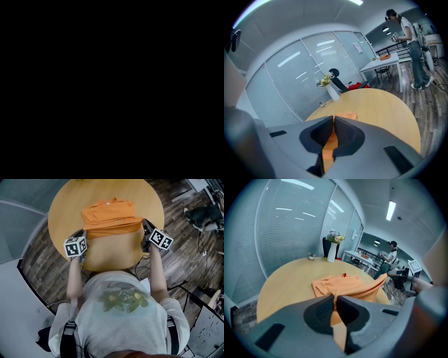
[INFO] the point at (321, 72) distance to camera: 1.186 m.
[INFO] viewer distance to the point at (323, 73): 1.196 m.
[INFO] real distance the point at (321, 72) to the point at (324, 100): 0.684 m.
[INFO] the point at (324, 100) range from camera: 1.233 m.
